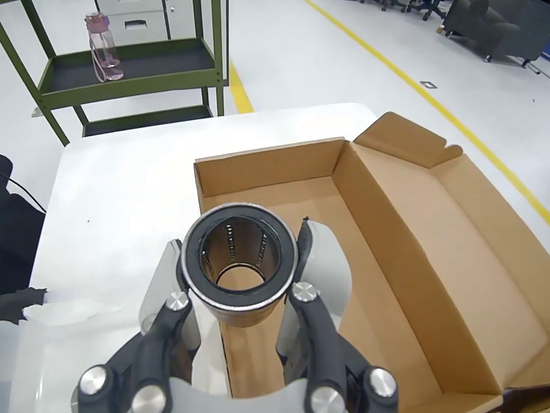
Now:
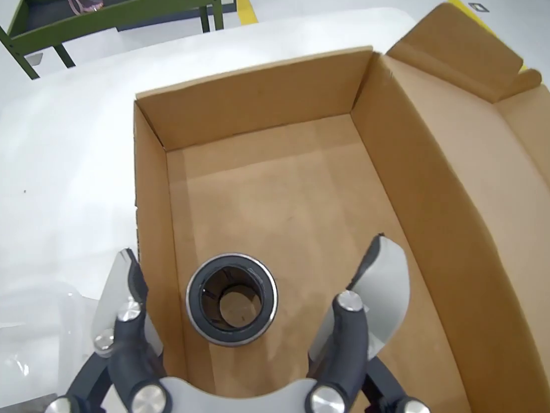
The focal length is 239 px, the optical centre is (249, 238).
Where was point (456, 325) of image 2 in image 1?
[412, 311]
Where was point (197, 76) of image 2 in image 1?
[221, 145]
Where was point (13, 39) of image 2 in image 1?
[43, 95]
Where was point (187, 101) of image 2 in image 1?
[226, 165]
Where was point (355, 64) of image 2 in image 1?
[333, 147]
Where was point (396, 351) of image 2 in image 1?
[375, 331]
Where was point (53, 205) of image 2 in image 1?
[112, 233]
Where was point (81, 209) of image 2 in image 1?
[136, 236]
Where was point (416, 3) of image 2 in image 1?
[376, 85]
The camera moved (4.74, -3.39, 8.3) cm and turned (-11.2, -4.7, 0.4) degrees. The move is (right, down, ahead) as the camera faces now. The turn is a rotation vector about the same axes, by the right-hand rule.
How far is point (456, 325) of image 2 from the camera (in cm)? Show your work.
Match in image 1: (412, 311)
Lens distortion: too large to triangulate
Depth ≈ 16.2 cm
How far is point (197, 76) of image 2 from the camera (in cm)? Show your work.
Match in image 1: (221, 145)
Lens distortion: small
With the camera's turn undone = (221, 145) rotated by (11.2, 4.7, -0.4) degrees = (238, 87)
Parallax in x = 238 − 197 = 41 px
Pixels from centre = 238 − 249 = -11 px
Depth = (focal length × move right − pixels from centre × move ahead) / parallax = (239 × 4.74 − (-11) × 8.3) / 41 = (1132.86 − (-91.3)) / 41 = 1224.16 / 41 = 29.9 cm
